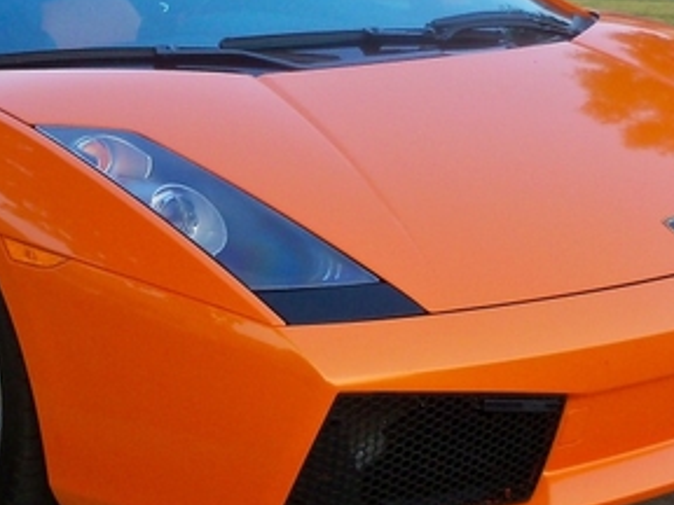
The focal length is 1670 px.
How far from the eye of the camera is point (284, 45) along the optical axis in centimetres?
350

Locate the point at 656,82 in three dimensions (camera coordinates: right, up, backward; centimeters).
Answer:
(66, 35, -355)

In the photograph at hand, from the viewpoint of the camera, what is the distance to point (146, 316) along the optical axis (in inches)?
107

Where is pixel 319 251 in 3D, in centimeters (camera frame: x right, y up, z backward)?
(-3, 0, -274)

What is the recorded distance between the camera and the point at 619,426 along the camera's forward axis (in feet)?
9.23

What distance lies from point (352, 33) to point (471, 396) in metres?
1.19

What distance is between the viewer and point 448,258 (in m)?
2.77

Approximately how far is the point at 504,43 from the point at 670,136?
1.63 ft

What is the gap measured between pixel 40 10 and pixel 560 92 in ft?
3.60

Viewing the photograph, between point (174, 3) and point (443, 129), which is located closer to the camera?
point (443, 129)

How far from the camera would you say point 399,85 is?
326cm

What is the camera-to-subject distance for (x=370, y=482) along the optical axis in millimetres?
2711

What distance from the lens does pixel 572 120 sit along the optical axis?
325 centimetres

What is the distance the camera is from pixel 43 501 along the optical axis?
3089 millimetres

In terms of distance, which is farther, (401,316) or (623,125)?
(623,125)

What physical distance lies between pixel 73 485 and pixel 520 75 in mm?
1230

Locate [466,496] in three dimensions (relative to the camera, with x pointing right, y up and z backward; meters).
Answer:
(0.21, -0.40, -2.77)

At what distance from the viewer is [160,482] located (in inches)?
109

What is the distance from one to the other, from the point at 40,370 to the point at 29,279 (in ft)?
0.53

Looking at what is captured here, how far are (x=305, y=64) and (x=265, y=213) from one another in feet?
2.11

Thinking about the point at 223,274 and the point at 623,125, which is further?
the point at 623,125
